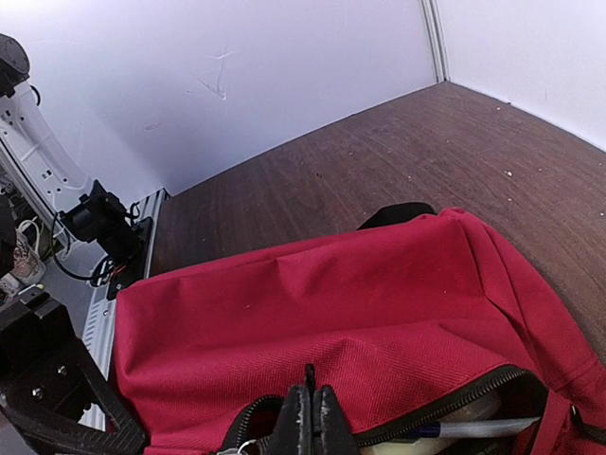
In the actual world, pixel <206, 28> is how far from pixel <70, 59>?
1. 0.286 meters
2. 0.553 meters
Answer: 1. 0.286 meters
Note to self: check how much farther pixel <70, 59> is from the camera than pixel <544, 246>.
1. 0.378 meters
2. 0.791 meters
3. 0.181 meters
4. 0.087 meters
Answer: 3. 0.181 meters
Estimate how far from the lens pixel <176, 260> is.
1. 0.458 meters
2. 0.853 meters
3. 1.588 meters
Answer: 1. 0.458 meters
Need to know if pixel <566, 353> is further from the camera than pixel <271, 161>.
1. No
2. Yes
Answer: 1. No
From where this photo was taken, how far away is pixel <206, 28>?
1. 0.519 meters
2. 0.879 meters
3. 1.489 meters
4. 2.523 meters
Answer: 1. 0.519 meters
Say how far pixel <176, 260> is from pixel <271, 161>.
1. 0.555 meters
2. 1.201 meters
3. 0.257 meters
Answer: 3. 0.257 meters
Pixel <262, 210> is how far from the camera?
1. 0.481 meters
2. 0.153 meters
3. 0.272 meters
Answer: 1. 0.481 meters
